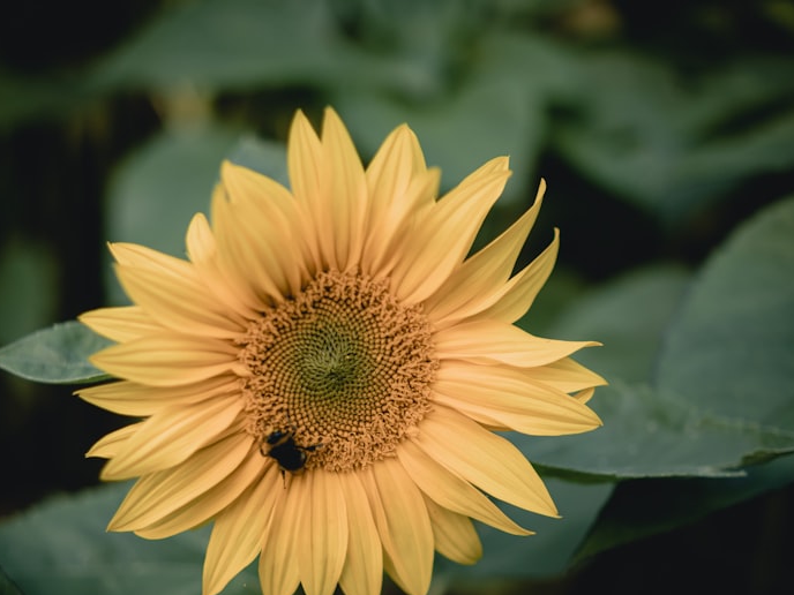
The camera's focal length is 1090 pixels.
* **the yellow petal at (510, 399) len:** 0.041 m.
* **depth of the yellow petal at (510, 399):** 0.261 m.
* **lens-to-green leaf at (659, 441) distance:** 0.278 m.
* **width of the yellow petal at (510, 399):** 0.014 m.
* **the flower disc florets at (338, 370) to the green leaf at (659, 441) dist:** 0.085 m.
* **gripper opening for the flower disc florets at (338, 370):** 0.049 m.
